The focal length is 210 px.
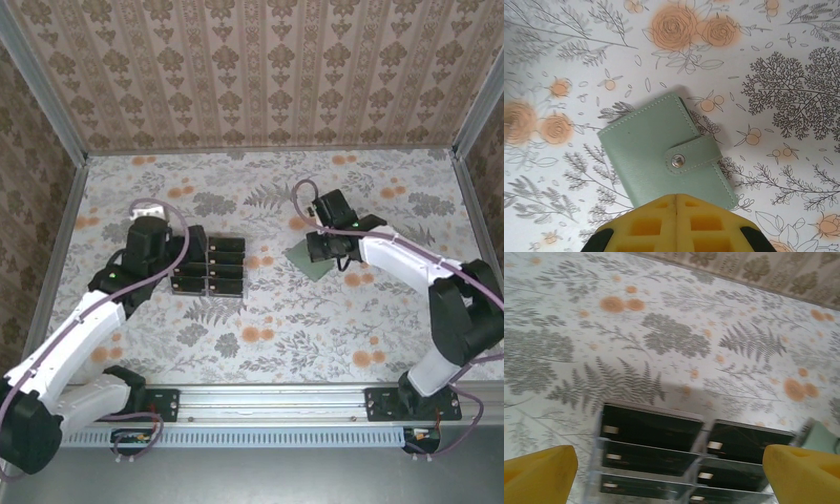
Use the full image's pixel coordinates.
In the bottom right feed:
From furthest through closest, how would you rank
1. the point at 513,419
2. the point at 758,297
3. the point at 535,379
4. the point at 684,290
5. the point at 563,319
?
1. the point at 758,297
2. the point at 684,290
3. the point at 563,319
4. the point at 535,379
5. the point at 513,419

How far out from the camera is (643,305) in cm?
37.7

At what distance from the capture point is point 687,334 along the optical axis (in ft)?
1.23

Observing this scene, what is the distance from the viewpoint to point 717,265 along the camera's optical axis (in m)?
0.49

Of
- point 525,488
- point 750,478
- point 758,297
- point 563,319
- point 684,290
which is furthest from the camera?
point 758,297

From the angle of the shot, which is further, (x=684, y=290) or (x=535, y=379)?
(x=684, y=290)

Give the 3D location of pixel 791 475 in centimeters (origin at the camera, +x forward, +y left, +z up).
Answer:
(7.4, -4.3, -3.6)

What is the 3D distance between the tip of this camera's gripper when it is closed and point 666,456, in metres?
0.10

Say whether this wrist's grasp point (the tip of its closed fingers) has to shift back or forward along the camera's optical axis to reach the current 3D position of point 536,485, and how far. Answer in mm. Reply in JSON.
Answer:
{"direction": "back", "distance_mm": 25}

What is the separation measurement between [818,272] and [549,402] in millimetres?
635

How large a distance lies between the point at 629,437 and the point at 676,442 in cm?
4.3

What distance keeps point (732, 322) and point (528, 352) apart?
0.36 m

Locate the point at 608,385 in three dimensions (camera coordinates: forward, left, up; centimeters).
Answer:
(29.1, 9.3, -1.0)

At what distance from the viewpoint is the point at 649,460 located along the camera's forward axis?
0.628ft

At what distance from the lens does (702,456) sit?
0.610 ft

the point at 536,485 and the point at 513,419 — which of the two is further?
the point at 513,419

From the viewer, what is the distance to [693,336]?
0.38 meters

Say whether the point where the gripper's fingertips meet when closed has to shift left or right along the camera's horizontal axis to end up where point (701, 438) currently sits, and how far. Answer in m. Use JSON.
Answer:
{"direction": "right", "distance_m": 0.024}

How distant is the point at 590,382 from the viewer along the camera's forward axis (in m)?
0.29

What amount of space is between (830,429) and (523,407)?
0.48m

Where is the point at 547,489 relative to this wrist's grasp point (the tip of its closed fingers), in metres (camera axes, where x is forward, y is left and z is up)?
(-0.019, 0.048, -0.006)

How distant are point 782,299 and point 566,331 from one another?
1.620ft

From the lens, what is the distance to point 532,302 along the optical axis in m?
0.32

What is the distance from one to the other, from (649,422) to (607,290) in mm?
296

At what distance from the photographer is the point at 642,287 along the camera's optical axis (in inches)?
15.66

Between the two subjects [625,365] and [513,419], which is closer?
[513,419]

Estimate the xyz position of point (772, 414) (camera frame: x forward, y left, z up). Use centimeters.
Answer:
(34.1, -16.5, -6.2)
